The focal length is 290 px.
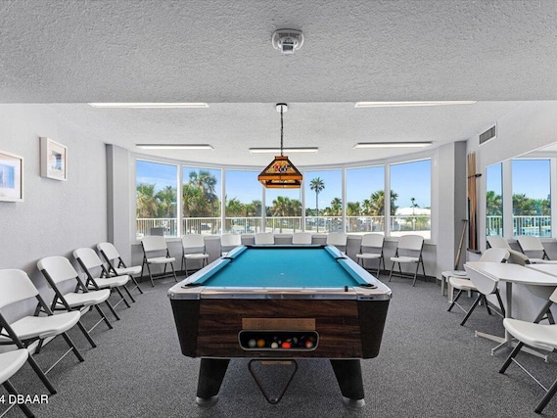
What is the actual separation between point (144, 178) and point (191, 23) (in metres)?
5.44

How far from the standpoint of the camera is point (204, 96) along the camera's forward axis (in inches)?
102

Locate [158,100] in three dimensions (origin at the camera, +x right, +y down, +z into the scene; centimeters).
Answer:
(-110, -100, 268)

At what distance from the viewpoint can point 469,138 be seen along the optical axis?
4.91 meters

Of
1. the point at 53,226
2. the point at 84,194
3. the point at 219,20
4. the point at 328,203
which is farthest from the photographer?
the point at 328,203

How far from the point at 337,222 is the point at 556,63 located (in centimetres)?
594

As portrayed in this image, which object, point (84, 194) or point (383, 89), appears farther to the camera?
point (84, 194)

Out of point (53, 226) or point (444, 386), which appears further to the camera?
point (53, 226)

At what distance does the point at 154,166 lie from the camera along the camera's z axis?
21.6ft

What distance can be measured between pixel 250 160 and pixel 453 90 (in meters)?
4.88

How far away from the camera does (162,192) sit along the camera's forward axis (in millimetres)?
6772

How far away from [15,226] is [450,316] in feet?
16.6

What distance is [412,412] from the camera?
6.47 feet

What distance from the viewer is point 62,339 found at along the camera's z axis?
316 centimetres

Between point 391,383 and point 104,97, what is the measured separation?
342 centimetres

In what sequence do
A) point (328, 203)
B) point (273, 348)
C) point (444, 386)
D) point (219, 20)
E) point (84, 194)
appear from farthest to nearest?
point (328, 203) > point (84, 194) > point (444, 386) > point (273, 348) > point (219, 20)

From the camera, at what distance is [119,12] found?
4.87 ft

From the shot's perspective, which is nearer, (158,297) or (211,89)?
(211,89)

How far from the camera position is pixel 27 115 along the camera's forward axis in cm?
315

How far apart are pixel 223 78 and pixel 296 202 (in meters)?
5.94

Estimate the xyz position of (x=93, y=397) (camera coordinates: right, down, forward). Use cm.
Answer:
(-137, 140, 218)

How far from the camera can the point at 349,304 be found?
1837 mm

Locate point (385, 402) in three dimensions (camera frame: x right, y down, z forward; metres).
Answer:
(0.77, 1.39, 2.08)
